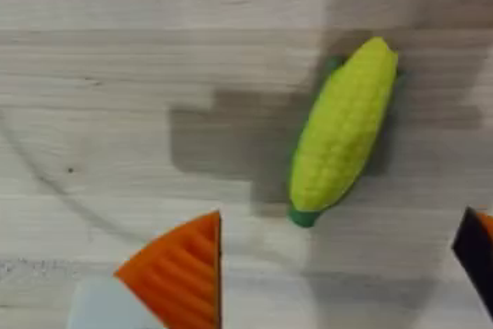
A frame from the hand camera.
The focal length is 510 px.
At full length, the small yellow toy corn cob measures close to 9.2 cm.
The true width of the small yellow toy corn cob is 3.0 cm.
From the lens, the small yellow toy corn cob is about 20.9 cm away.
